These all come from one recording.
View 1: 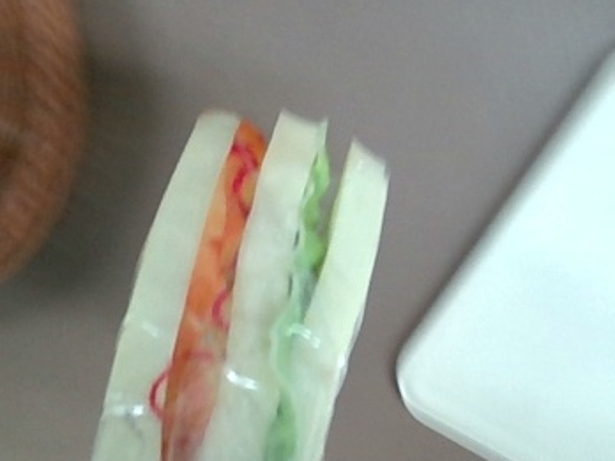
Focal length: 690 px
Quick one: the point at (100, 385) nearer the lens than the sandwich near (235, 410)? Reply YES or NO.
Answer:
NO
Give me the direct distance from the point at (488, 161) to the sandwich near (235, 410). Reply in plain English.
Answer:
Looks like 0.330m.
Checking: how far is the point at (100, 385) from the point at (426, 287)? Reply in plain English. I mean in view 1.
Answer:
Around 0.231m.
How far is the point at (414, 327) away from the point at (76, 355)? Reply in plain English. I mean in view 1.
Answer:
0.227m
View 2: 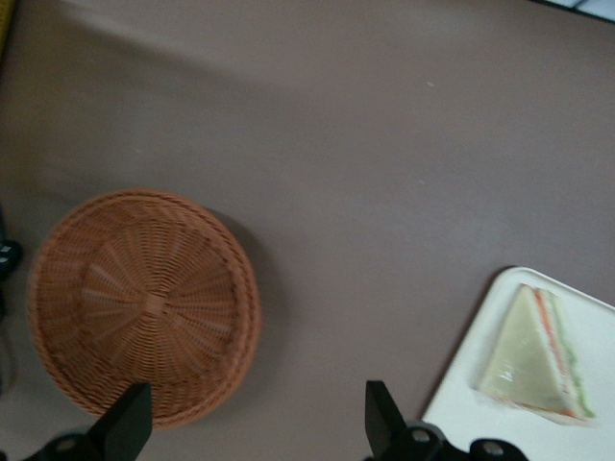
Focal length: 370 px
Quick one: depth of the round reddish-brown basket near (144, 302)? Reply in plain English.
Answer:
Looks like 0.487m.
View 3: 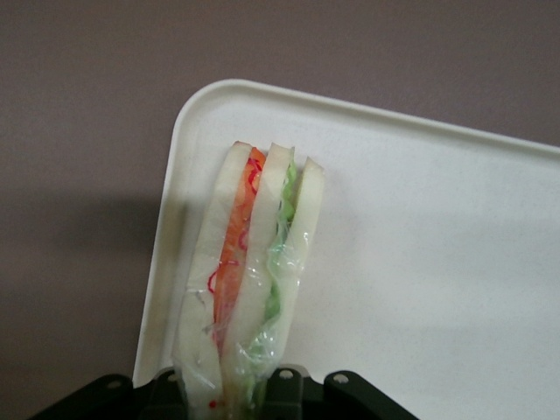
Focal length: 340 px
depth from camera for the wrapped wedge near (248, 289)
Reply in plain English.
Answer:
That's 0.124m.
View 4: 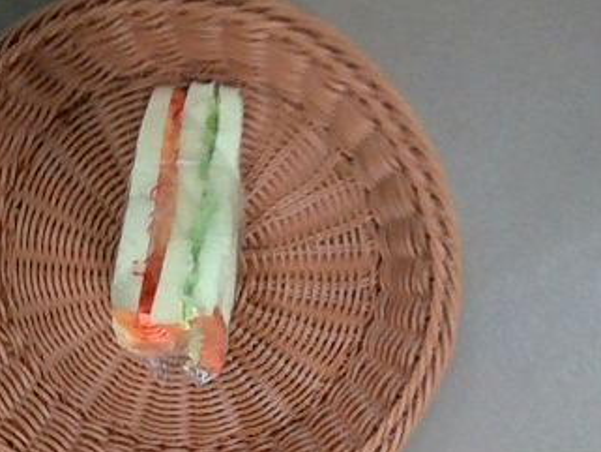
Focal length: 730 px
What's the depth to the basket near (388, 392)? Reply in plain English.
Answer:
0.380m from the camera.
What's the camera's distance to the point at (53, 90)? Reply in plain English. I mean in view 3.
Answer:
The point at (53, 90) sits about 0.194m away.
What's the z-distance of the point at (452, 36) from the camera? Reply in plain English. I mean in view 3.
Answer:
Its depth is about 0.197m.
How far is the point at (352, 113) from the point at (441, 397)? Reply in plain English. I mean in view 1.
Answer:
Around 0.196m.
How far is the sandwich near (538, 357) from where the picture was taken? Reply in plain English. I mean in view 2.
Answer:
0.454m, roughly.
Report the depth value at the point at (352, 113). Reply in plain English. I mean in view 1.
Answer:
It's about 0.410m away.
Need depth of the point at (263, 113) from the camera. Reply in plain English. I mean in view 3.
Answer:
That's 0.196m.
